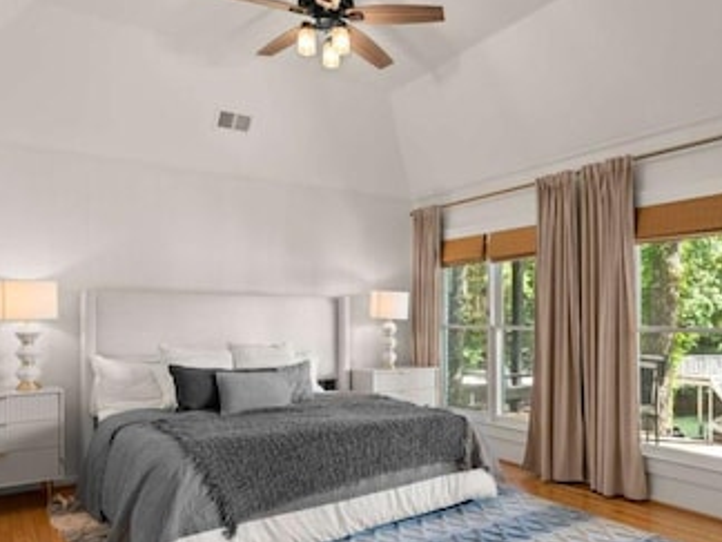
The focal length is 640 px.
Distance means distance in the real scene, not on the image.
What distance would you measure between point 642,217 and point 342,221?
9.35 feet

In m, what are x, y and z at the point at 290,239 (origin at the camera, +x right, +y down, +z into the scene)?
(-0.59, -0.26, 5.87)

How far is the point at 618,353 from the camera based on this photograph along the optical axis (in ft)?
13.6

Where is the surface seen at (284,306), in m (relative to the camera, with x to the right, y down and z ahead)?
(-0.63, 0.33, 5.70)

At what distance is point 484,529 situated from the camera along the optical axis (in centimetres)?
348

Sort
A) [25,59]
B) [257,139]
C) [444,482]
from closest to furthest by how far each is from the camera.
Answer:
[444,482] → [25,59] → [257,139]

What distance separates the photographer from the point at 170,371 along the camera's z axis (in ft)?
14.5

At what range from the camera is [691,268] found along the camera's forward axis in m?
4.02

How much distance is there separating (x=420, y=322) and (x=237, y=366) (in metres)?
2.03

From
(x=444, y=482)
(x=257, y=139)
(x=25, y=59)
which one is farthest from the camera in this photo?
(x=257, y=139)

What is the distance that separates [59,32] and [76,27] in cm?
11

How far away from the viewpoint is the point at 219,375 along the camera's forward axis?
4.27 meters

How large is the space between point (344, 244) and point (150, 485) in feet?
11.0

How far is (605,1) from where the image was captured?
3.61 m

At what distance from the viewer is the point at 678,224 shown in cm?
391

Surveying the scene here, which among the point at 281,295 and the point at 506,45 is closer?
the point at 506,45

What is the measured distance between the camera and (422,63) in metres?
4.92

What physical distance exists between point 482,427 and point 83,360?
3.24 meters

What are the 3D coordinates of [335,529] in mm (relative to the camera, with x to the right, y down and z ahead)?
(-123, 1406, 3427)

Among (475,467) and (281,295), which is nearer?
(475,467)

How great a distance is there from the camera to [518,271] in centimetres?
552

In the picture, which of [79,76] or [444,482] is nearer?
[444,482]

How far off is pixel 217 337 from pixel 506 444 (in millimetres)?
2583
